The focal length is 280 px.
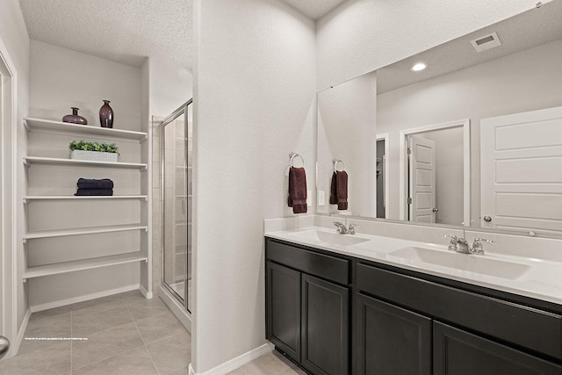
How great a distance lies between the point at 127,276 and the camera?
3.51 metres

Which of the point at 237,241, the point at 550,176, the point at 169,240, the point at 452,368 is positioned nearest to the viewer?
the point at 452,368

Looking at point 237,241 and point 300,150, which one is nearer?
point 237,241

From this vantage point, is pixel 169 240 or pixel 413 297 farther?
pixel 169 240

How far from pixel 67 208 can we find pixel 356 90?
3.22 metres

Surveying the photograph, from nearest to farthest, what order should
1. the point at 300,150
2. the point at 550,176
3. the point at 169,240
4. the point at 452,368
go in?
1. the point at 452,368
2. the point at 550,176
3. the point at 300,150
4. the point at 169,240

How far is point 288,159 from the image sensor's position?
2309 mm

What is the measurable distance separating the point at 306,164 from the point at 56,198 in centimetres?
241

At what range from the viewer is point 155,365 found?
79.4 inches

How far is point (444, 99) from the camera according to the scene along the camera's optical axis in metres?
1.72

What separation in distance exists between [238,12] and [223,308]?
207 centimetres

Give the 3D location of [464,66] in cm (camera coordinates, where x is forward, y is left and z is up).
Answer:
(164, -106, 70)

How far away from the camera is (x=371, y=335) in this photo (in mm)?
1439

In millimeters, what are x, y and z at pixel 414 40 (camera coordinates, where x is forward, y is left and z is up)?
(1841, -862, 951)

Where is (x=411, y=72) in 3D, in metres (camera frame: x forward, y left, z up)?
(1.88, -0.87, 0.76)

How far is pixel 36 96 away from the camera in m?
2.95

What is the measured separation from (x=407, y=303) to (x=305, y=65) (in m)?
1.98

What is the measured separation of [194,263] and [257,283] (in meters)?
0.52

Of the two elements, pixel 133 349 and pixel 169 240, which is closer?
pixel 133 349

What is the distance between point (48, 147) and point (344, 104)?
3.05 metres

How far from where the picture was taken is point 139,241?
11.7 ft

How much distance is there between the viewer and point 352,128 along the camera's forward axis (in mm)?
2258

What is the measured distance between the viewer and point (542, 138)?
1378 mm
